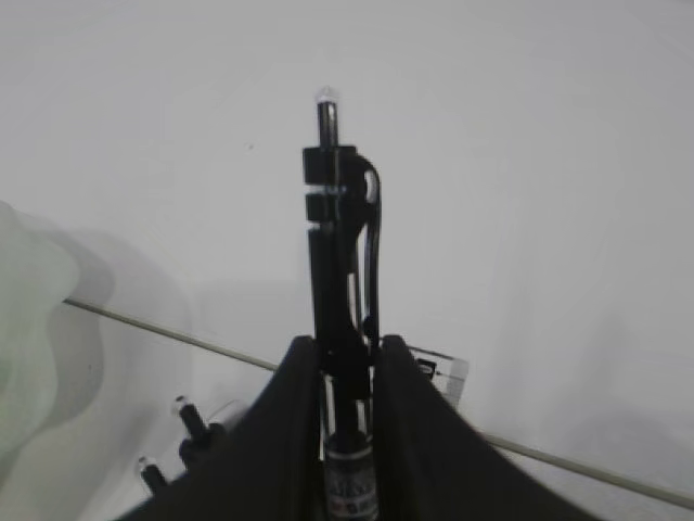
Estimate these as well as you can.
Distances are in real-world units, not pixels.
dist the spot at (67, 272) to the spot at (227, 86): 9.9 in
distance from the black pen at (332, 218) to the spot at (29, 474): 8.9 in
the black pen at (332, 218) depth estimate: 4.1 in
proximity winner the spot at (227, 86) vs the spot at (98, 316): the spot at (98, 316)
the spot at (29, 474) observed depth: 9.5 in
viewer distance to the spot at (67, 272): 10.3 in
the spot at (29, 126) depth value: 16.4 in
